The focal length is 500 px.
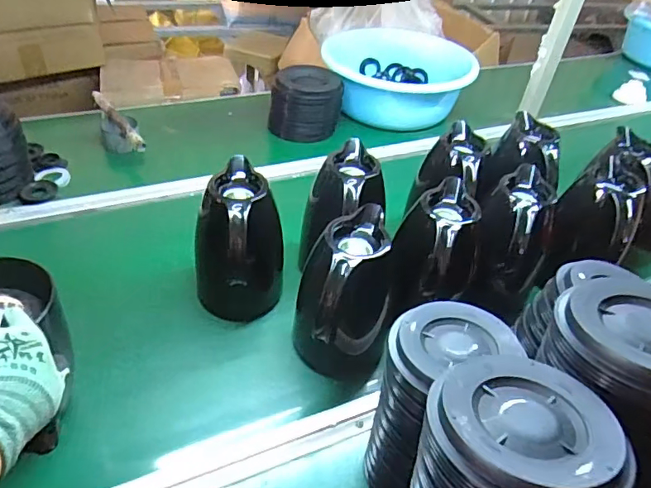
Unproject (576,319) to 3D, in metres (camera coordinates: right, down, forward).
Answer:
(0.186, 0.056, 0.381)

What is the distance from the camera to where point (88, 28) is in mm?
1528

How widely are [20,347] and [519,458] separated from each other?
376mm

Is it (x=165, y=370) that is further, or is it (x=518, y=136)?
(x=518, y=136)

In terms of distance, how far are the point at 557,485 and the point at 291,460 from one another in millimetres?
363

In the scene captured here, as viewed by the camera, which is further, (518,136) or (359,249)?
(518,136)

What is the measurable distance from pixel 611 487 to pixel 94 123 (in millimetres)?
1118

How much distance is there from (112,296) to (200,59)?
3.742 ft

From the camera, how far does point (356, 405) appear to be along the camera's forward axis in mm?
652

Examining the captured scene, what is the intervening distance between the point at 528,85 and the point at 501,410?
1.121m

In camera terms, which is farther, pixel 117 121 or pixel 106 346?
pixel 117 121

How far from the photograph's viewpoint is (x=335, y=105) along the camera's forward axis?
112.8 cm

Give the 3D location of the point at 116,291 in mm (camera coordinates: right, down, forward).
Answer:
(-294, 67, 695)

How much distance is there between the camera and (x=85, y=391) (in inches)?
24.10

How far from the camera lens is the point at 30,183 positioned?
898 mm

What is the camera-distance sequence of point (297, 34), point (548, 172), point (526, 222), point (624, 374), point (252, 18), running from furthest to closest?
point (252, 18), point (297, 34), point (548, 172), point (526, 222), point (624, 374)

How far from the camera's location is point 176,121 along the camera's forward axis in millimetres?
1164

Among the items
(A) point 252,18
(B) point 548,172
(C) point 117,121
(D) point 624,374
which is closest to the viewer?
(D) point 624,374

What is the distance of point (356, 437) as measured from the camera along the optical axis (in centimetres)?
61.3

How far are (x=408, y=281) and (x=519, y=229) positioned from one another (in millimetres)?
159

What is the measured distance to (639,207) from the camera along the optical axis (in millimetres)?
759

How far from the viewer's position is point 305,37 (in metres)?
1.930

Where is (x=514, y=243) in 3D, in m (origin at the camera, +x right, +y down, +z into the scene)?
(0.248, -0.001, 0.673)
